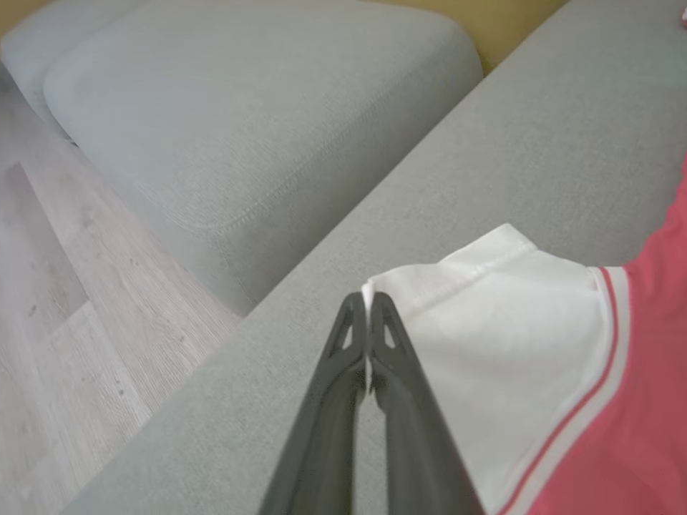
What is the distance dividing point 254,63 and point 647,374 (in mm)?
644

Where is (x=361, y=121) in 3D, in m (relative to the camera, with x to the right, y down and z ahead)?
(0.025, -0.182, 0.474)

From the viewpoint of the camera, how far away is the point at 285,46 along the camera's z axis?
1.974 ft

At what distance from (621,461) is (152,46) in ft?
3.357

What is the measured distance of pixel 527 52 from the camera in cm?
40.0

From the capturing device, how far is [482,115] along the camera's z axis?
13.73 inches

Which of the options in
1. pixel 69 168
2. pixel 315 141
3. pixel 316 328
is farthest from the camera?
pixel 69 168

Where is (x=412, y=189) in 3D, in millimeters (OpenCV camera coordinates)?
(63, -62, 319)

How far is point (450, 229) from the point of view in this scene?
26.8 cm

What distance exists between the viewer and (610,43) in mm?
344

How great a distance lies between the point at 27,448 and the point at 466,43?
1.179 metres

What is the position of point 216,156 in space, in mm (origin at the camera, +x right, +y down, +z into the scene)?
(-166, -133, 473)

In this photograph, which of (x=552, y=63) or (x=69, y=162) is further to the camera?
(x=69, y=162)

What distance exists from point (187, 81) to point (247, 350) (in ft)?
1.779

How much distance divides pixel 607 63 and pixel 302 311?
378mm

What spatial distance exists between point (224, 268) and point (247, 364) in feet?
0.684

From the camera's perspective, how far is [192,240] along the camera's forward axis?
454 mm

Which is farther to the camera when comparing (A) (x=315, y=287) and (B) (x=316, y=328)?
(A) (x=315, y=287)

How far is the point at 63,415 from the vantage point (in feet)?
2.502

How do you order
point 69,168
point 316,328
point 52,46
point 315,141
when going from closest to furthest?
point 316,328 → point 315,141 → point 52,46 → point 69,168

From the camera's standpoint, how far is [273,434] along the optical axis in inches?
8.66

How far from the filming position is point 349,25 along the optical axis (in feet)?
1.975

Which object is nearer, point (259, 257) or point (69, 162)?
point (259, 257)
